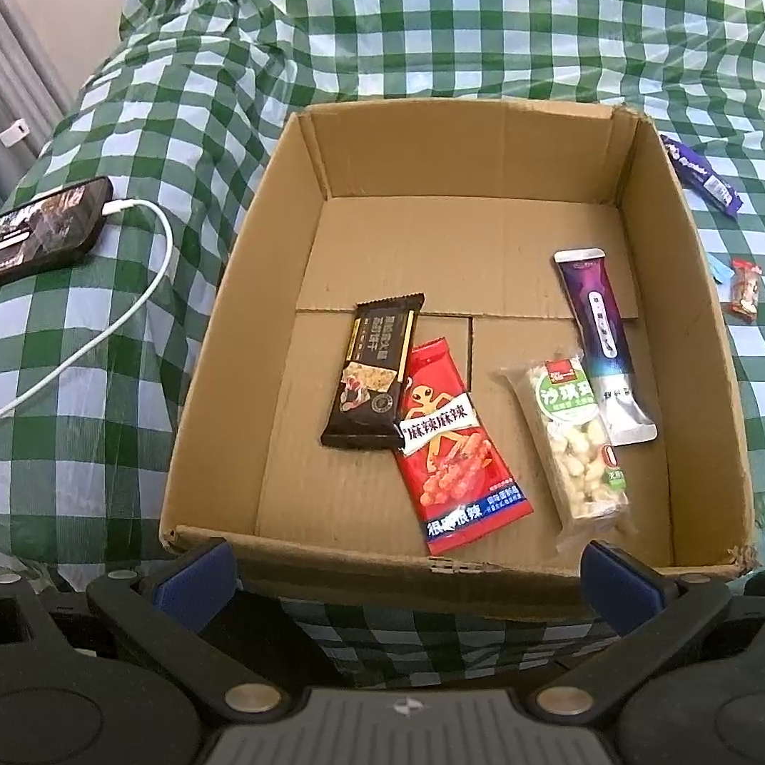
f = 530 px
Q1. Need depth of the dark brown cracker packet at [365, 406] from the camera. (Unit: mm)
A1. Around 334 mm.

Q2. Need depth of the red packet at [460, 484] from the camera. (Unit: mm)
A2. Around 319 mm.

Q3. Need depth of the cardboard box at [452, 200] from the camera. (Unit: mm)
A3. Around 441 mm.

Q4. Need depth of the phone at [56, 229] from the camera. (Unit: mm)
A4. Around 288 mm.

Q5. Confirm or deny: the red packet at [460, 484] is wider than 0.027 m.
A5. Yep

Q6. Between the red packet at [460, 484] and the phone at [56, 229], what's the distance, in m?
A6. ~0.32 m

